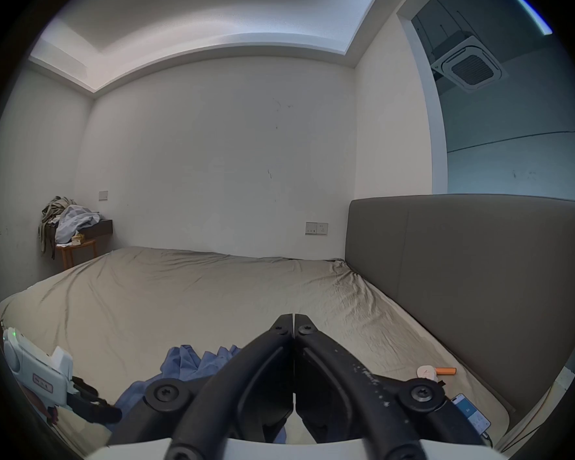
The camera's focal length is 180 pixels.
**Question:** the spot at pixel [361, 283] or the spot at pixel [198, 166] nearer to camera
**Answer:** the spot at pixel [361, 283]

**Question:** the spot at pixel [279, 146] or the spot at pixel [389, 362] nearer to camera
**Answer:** the spot at pixel [389, 362]

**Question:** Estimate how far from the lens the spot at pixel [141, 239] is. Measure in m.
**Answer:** 1.35 metres

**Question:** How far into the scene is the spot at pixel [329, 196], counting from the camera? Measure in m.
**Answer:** 1.39 metres

